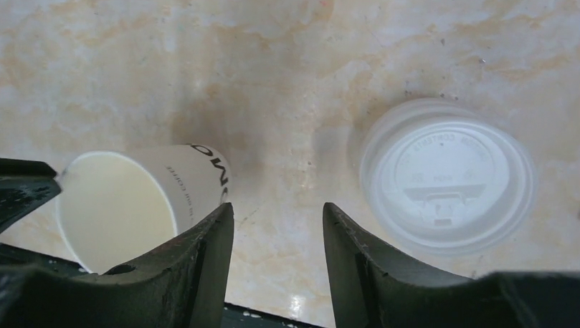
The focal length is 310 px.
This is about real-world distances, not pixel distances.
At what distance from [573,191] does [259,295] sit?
26.9 centimetres

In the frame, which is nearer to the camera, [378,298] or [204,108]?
[378,298]

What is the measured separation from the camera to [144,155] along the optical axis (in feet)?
0.62

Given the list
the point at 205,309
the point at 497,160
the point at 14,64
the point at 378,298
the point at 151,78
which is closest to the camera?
the point at 378,298

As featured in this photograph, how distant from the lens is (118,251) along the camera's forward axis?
0.703ft

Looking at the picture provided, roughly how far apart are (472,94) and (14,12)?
41.9 cm

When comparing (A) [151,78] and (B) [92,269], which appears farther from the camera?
(A) [151,78]

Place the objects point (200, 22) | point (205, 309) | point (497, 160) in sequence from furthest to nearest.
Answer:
point (200, 22) > point (497, 160) > point (205, 309)

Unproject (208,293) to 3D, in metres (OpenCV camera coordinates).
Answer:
(-0.025, 0.040, 0.094)

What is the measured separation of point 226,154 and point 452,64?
19.2 cm

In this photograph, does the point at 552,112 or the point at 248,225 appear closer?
the point at 552,112

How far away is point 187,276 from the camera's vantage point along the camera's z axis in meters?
0.07

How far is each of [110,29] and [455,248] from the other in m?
0.34

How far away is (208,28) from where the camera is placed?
0.841 feet

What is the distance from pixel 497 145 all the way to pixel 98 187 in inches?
10.10

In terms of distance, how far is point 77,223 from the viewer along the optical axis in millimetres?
200

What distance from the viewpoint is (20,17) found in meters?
0.30

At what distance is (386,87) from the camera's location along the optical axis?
0.23 meters

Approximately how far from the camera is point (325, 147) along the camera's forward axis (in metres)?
0.26

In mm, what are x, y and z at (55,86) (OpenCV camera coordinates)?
(-236, -78, 305)

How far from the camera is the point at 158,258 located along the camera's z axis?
0.261 ft

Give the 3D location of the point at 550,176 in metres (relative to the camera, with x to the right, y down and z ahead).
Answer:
(0.186, 0.009, 0.221)

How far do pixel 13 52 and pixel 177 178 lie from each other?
27.2 cm
